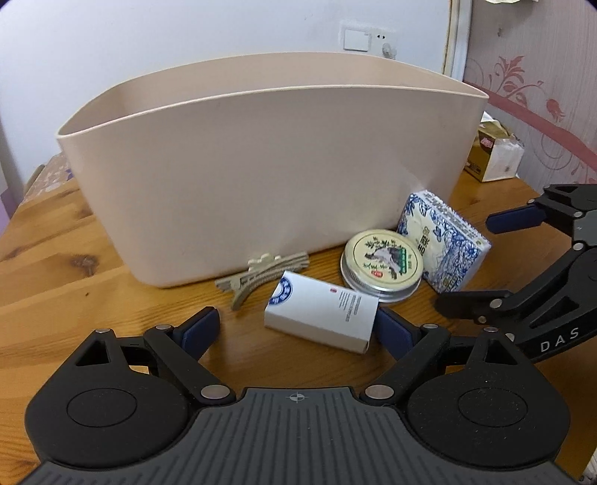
As far as I can tell, point 159,43 is 38.0 cm from the camera.
The distance between the camera and point 294,88 comes out to 10.0 cm.
Comparing point 495,226 with point 512,163, the object at greater depth is point 512,163.
Of point 184,160 and point 96,233, the one sitting further away is point 96,233.
Point 423,415 has a depth from the camera of 4.9 cm.
